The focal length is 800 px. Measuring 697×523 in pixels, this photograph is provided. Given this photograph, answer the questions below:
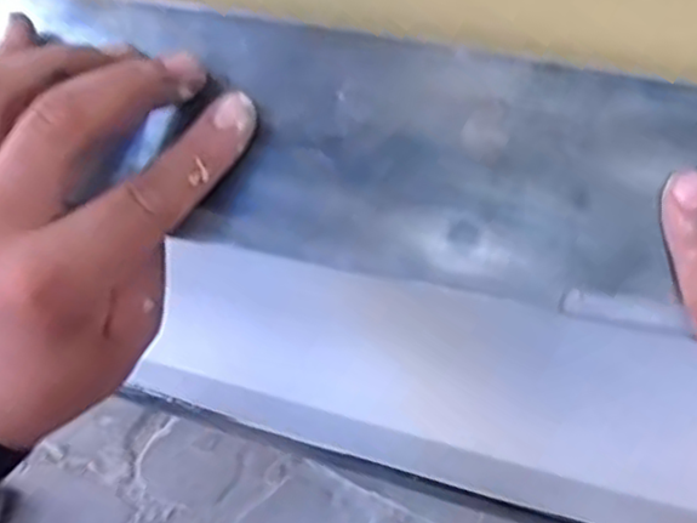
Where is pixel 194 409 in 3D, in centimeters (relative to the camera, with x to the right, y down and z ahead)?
(-13.4, 13.3, 73.5)

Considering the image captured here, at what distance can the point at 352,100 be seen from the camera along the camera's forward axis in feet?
1.01

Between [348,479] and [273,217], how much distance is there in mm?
753

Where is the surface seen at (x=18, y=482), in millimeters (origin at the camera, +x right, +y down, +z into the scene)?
(-395, 271, 1030)

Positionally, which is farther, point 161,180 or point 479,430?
point 479,430

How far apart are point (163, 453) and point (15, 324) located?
788mm

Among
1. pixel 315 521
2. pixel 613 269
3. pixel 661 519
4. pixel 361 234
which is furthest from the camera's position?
pixel 315 521

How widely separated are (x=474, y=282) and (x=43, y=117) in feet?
0.50

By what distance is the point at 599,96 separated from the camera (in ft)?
0.92

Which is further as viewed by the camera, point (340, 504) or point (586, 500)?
point (340, 504)

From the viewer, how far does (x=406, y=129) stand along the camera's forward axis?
0.30m

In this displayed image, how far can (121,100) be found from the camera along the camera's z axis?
0.967ft

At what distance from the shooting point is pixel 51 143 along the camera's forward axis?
11.29 inches

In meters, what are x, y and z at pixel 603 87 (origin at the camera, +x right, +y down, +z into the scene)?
(0.091, -0.062, 0.281)

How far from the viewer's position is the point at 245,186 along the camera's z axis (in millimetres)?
311

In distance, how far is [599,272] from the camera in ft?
0.88

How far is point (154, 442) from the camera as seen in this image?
41.25 inches

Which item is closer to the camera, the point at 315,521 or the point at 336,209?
the point at 336,209

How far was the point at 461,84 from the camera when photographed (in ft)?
0.97

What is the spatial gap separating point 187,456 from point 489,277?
0.83 m

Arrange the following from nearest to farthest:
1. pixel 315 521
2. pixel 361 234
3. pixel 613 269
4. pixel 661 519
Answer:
1. pixel 613 269
2. pixel 361 234
3. pixel 661 519
4. pixel 315 521

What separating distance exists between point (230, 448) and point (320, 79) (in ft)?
2.63
